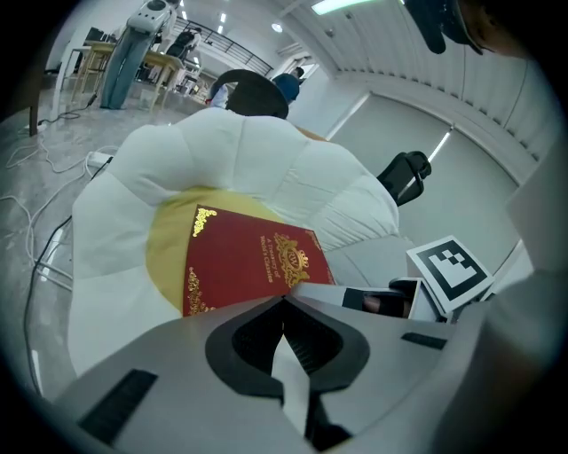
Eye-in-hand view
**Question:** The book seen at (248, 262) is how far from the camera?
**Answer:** about 0.187 m

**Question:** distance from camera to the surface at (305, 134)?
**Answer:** about 2.539 m

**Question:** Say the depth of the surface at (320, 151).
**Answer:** about 0.438 m

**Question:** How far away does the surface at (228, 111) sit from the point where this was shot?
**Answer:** about 0.351 m

